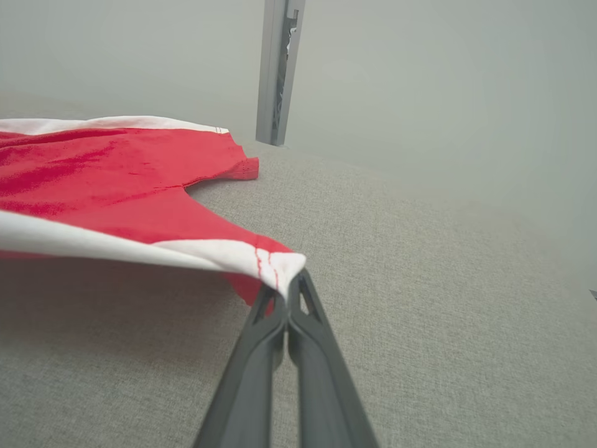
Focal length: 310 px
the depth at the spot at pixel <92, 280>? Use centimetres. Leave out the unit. 19.1
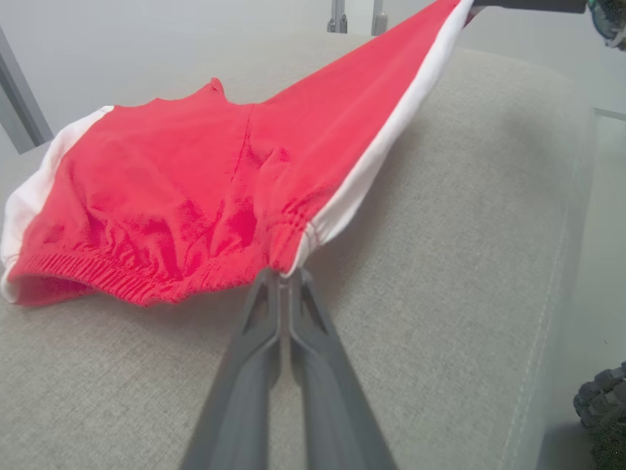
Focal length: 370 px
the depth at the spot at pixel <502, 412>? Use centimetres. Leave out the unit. 17.4
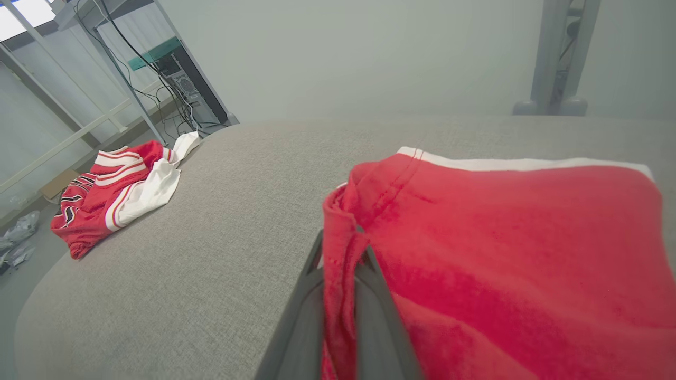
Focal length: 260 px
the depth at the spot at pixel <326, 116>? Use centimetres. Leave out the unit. 74.8
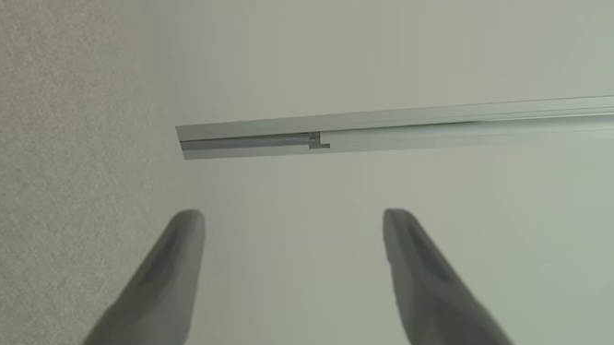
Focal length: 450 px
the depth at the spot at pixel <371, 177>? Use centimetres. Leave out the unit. 79.0
